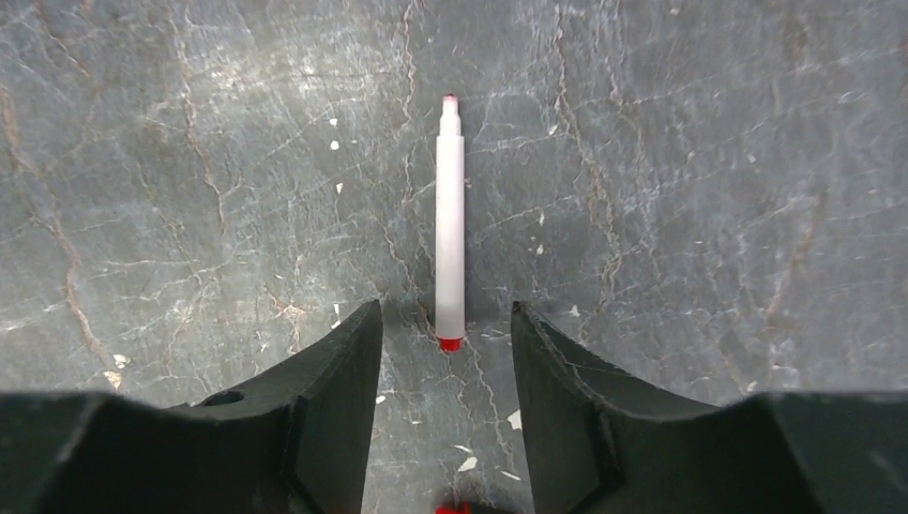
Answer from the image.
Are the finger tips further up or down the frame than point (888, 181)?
down
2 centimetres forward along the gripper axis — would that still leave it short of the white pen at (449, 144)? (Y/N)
Y
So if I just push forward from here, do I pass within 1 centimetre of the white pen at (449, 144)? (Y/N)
N
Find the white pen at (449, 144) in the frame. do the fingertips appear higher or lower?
lower
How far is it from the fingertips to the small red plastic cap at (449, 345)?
roughly 1.4 centimetres
